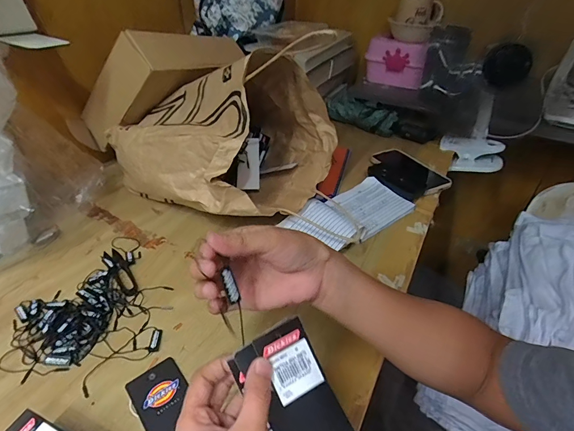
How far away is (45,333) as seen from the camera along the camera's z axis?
1.248 feet

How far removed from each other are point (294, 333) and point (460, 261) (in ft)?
3.808

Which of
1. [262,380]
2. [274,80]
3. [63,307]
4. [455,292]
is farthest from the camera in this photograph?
[455,292]

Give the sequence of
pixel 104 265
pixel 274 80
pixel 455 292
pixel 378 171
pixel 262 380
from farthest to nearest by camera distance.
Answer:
pixel 455 292 → pixel 378 171 → pixel 274 80 → pixel 104 265 → pixel 262 380

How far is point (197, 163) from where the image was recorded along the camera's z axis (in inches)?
18.34

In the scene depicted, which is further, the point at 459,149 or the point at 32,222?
the point at 459,149

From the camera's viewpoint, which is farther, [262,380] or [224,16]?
[224,16]

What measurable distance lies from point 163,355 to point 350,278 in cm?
22.7

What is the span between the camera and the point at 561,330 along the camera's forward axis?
56.5 cm

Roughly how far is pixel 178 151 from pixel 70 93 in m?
0.297

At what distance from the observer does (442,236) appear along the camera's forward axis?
1.174 m

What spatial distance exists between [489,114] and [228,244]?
70.8 centimetres

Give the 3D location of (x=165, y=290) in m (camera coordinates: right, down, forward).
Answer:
(-0.154, 0.095, 0.442)

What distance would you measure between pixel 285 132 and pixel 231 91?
0.207 m

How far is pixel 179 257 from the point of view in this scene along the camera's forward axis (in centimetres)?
49.2

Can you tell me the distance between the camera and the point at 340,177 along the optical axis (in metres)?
0.668

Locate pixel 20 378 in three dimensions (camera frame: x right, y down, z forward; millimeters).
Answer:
(-268, 164, 348)

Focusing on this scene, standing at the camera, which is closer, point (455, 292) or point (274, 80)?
point (274, 80)

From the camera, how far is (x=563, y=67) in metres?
0.799

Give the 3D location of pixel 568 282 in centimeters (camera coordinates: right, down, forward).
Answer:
(52.3, 12.5, 64.5)

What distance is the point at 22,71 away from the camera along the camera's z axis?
0.525m

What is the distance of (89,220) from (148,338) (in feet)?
0.858

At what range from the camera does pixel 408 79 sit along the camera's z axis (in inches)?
35.03
